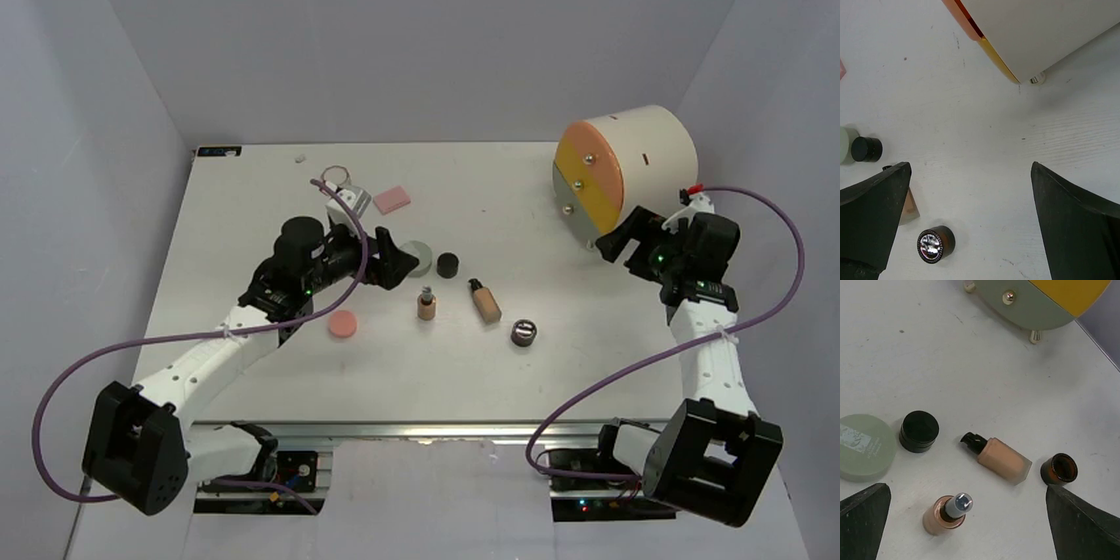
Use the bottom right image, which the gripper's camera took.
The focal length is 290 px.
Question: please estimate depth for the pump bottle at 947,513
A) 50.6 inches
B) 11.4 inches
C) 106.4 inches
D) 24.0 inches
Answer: B

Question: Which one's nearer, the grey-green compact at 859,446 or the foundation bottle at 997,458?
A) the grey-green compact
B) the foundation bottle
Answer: A

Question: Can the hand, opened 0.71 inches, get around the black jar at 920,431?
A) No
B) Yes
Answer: A

